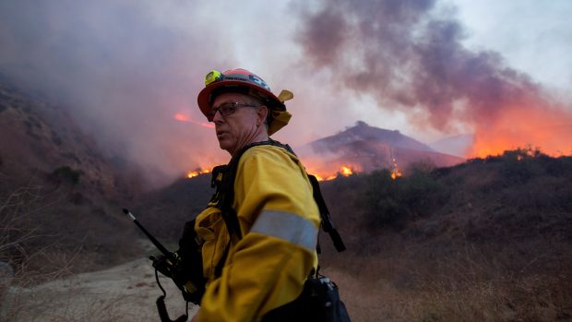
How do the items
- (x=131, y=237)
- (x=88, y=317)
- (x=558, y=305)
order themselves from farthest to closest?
1. (x=131, y=237)
2. (x=558, y=305)
3. (x=88, y=317)

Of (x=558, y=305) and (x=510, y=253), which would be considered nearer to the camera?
(x=558, y=305)

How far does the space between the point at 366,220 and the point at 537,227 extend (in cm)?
814

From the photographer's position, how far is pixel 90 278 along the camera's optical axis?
35.7 ft

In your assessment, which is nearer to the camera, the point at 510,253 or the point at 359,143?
the point at 510,253

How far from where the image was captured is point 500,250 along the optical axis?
9.30 meters

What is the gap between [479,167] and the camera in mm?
20328

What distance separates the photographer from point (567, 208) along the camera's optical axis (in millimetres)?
10500

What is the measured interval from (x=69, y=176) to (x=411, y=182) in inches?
968

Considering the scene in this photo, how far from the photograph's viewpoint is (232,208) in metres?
1.38

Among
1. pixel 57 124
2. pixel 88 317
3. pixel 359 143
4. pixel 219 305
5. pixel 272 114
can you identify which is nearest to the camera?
pixel 219 305

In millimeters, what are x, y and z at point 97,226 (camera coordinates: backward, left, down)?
(-19172, 11251, 3906)

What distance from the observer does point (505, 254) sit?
8430mm

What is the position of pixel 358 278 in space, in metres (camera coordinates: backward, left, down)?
(-10.68, -2.41, 3.89)

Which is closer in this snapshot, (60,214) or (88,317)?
(88,317)

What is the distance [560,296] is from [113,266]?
50.3 feet

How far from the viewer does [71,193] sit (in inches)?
913

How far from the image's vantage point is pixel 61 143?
3066 centimetres

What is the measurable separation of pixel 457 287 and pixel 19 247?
7.27m

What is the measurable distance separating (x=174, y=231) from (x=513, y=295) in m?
22.2

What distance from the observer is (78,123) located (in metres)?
38.5

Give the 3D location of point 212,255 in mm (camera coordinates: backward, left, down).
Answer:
(-1479, 337, 433)

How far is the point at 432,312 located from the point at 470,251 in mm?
5252
